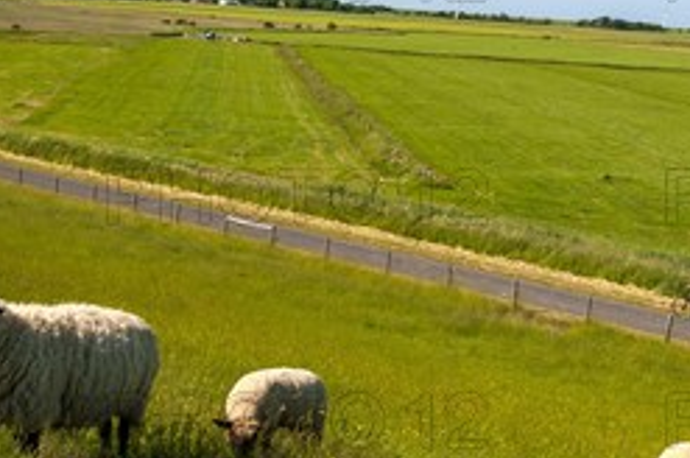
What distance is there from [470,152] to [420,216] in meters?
28.9

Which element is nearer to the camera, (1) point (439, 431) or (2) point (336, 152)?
(1) point (439, 431)

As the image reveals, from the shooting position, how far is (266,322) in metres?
29.3

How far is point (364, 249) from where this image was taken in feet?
145

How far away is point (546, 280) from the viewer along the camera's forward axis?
4221 centimetres

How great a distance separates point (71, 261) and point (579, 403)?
18.0 meters

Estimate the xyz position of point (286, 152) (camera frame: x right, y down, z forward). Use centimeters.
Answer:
(-417, -546, 7362)

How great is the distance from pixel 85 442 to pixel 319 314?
833 inches

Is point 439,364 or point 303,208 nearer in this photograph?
point 439,364

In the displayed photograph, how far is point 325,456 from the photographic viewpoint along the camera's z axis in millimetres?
12182

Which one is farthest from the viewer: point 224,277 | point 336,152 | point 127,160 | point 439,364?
point 336,152

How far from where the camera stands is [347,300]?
3451 cm

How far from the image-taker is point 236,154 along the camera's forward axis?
71.8 metres

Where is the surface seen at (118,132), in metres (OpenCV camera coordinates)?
(-16.90, -7.16, 77.39)

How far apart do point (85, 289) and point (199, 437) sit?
59.4 feet

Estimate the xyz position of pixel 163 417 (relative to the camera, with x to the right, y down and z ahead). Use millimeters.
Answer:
(-2467, 2576, 13879)

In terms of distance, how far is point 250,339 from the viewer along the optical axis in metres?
25.7

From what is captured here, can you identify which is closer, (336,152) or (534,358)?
(534,358)

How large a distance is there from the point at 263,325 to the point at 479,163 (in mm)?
47384

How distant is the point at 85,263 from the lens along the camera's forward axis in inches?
1355

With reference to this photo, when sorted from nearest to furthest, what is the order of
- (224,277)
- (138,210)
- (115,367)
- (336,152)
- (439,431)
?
(115,367) < (439,431) < (224,277) < (138,210) < (336,152)

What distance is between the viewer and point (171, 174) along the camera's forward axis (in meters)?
57.8

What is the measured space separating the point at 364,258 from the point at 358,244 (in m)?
3.24
